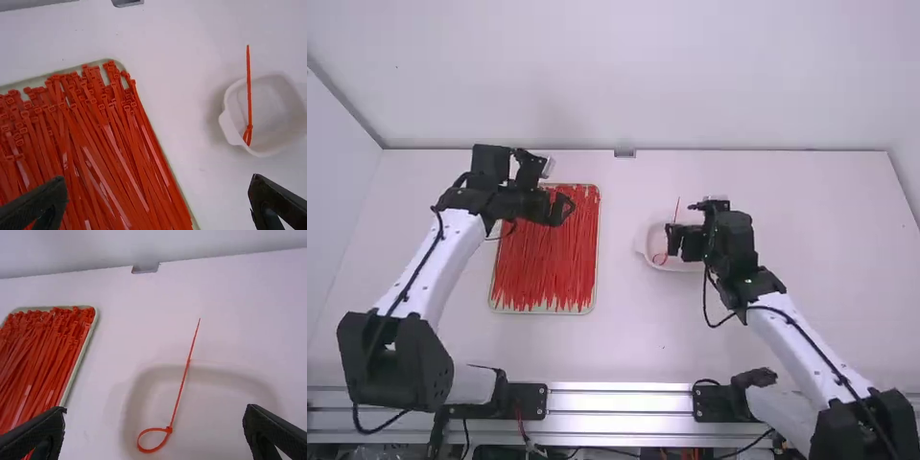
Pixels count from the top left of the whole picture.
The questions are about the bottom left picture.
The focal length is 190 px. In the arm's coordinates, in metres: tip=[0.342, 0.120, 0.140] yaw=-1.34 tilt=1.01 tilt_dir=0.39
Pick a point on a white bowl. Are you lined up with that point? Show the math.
White bowl: at (226, 421)
Where the gripper would land if lowered vertically: (190, 441)
Offset right in the picture ~ 0.047 m
Offset up in the picture ~ 0.022 m
Picture right, in the arm's axes = (cos(yaw), sin(yaw)) = (cos(-1.34), sin(-1.34)) = (0.229, -0.973)
Picture up, in the arm's axes = (-sin(yaw), cos(yaw)) = (0.973, 0.229)
Move = offset right * picture right + offset up * picture up = 0.047 * (0.229, -0.973) + 0.022 * (0.973, 0.229) = (0.032, -0.041) m
New position = tip + move = (0.342, 0.120) + (0.032, -0.041) = (0.374, 0.079) m
Distance to move = sqrt(0.032**2 + (-0.041)**2) = 0.052 m
Lined up (within 0.02 m)? 0.052 >= 0.02, so no
